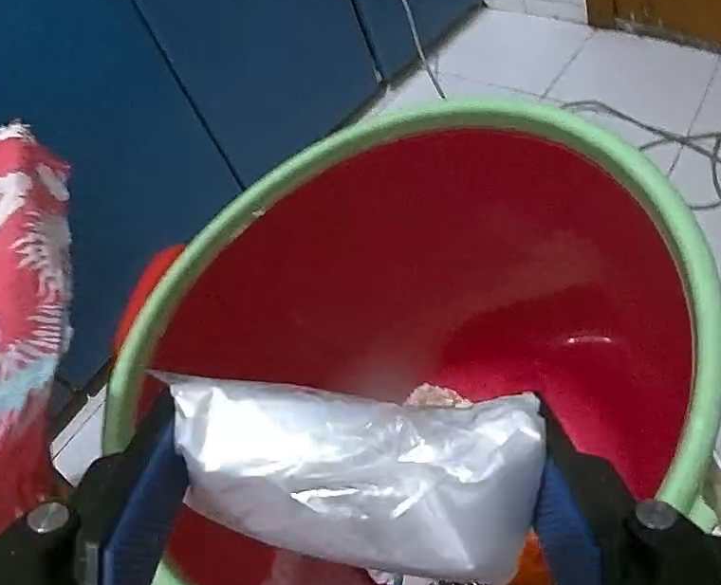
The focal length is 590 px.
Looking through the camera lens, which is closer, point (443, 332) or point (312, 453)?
point (312, 453)

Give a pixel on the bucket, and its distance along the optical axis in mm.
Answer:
[453, 229], 313 mm

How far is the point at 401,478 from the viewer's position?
0.299ft

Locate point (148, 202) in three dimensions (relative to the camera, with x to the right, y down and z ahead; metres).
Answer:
(-0.340, -0.141, 0.884)

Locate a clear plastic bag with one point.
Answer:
(357,465)

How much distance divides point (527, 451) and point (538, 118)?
177 mm

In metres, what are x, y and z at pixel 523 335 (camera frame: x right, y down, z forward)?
(0.107, 0.029, 0.373)

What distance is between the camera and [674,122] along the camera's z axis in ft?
2.981

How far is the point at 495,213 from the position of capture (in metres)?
0.291

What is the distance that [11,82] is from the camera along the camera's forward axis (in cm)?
63.8

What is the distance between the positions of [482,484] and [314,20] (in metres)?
1.027

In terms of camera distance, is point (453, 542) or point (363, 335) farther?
point (363, 335)

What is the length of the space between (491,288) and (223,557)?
215 mm

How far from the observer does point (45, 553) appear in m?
0.066

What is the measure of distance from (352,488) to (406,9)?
1.198 m

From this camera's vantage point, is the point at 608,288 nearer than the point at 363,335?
Yes

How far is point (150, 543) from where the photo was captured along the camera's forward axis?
85 mm

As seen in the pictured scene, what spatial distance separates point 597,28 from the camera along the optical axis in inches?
44.33

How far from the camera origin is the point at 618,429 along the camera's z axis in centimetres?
34.2
